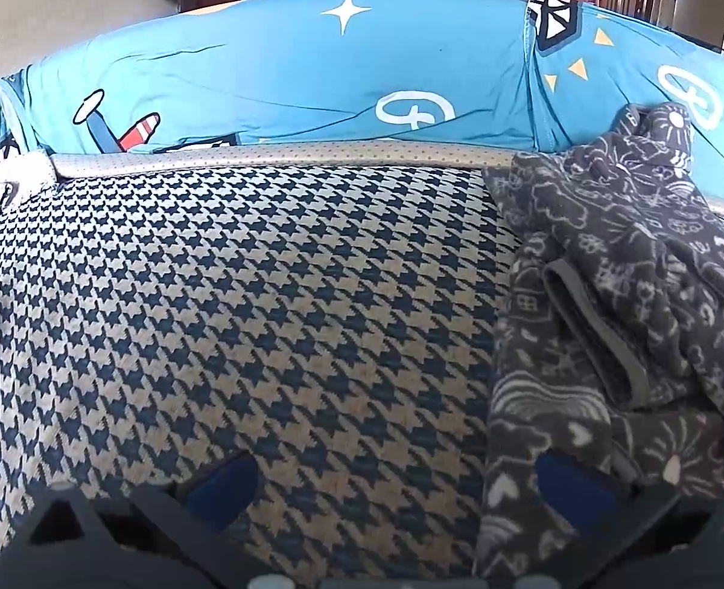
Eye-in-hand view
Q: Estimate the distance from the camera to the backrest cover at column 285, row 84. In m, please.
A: 0.427
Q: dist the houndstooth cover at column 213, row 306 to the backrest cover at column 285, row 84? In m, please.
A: 0.269
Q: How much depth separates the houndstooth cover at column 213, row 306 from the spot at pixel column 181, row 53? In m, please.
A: 0.150
